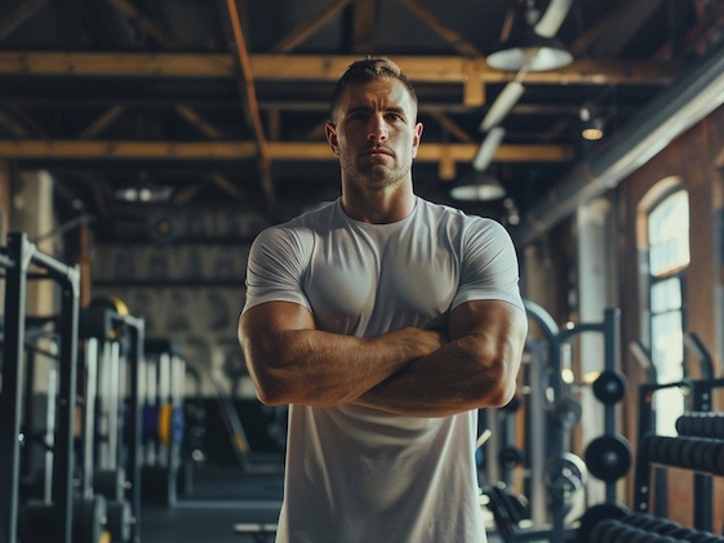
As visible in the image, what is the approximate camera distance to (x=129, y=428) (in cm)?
725

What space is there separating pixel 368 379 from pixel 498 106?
5875 mm

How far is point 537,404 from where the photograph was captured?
721 cm

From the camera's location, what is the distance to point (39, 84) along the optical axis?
737 cm

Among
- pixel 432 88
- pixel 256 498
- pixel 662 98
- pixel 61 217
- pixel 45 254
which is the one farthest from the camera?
pixel 61 217

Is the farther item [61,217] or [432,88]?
[61,217]

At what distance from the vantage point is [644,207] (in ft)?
27.3

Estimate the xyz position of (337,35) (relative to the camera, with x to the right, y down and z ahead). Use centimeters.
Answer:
(-19, -180, 852)

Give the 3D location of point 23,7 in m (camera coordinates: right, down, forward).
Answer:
(-1.95, -1.53, 6.48)

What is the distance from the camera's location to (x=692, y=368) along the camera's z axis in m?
7.05

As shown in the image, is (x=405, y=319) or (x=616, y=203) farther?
(x=616, y=203)

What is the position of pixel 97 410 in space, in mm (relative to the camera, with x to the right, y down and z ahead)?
(-1729, 911, 7366)

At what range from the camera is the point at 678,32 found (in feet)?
23.2

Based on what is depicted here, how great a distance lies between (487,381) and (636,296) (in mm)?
7245

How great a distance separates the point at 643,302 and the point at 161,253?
7173mm

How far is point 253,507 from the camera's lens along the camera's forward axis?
903 centimetres

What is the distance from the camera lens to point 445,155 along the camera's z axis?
876cm

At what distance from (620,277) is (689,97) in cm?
348

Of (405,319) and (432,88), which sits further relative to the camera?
(432,88)

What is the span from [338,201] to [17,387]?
2.50 m

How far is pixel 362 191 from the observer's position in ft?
4.84

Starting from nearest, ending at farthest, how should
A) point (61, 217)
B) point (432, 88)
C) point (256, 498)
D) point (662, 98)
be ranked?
point (662, 98) → point (432, 88) → point (256, 498) → point (61, 217)

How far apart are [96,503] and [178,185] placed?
779 centimetres
